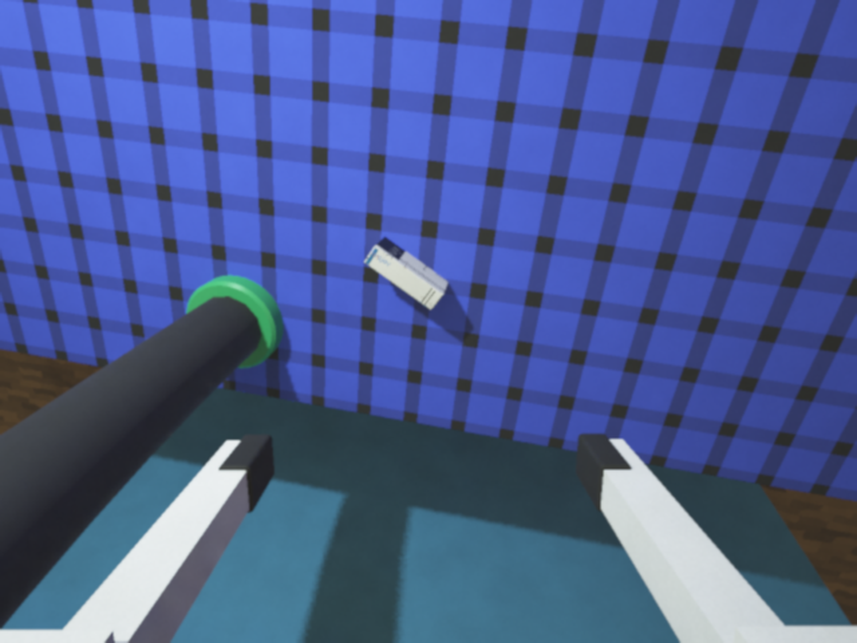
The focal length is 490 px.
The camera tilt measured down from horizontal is 65°.
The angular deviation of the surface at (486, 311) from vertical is 90°.
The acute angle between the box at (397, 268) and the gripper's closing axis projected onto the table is 35°.
